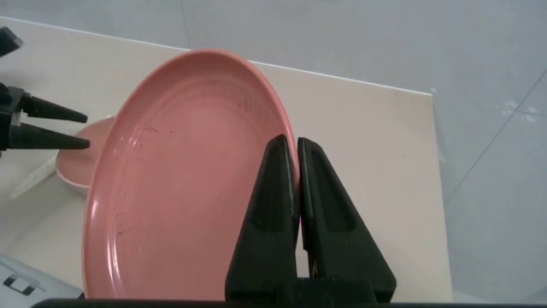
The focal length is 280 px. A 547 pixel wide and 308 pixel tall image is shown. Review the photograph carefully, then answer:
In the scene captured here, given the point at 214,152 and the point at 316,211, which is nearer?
the point at 316,211

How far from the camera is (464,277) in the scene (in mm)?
910

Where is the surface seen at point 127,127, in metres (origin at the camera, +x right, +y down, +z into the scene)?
(-0.095, -0.017, 0.183)

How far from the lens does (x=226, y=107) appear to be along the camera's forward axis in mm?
156

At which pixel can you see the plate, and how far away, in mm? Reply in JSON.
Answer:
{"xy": [189, 188], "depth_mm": 164}

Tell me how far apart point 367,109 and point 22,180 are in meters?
0.622

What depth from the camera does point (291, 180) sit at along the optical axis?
3.79 inches

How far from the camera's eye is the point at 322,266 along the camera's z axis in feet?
0.231

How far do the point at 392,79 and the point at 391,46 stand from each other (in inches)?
2.79

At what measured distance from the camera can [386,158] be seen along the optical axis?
1.673 ft

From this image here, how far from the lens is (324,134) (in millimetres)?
545

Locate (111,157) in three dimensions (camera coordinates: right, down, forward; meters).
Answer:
(-0.106, 0.003, 0.184)

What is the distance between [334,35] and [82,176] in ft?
1.685

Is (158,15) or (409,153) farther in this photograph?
(158,15)

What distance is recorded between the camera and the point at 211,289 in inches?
5.51

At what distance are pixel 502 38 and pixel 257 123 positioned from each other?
55.9 centimetres

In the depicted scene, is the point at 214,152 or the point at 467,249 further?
the point at 467,249

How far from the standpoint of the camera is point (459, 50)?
0.512 meters
